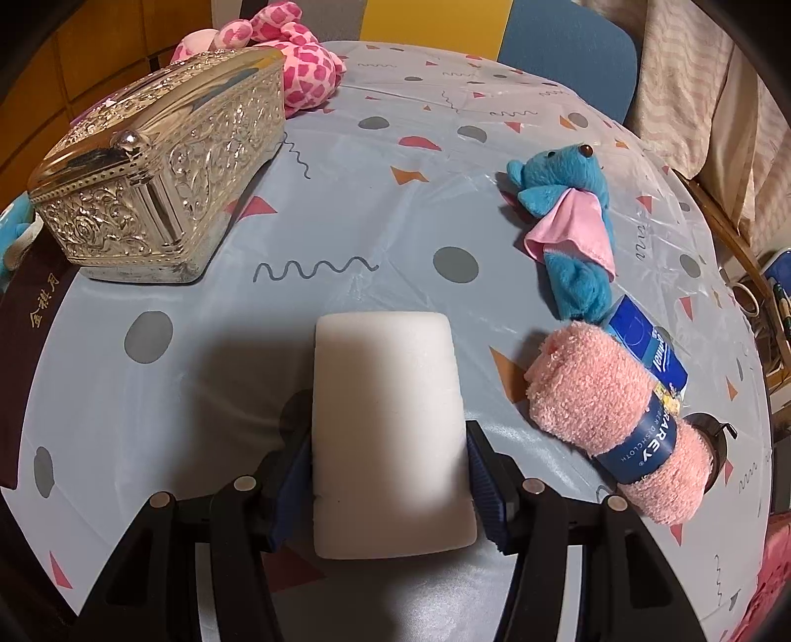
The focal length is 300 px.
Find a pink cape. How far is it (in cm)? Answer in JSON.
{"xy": [567, 221], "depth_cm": 15.2}
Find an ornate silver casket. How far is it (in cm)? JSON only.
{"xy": [157, 172], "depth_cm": 7.7}
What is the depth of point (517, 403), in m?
0.128
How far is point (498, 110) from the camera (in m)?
0.284
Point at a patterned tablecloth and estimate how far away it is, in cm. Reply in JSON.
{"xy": [396, 162], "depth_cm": 20.5}
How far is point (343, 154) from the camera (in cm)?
20.5
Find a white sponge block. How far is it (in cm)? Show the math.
Location: (391, 394)
Endpoints: (311, 437), (465, 432)
Size in pixels = sqrt((465 - 311)**2 + (437 - 432)**2) = 154 px
Real size ~ 5.2 cm
Distance from the camera = focal length * real size / size in pixels = 300 * 5.2 / 154 = 10.1 cm
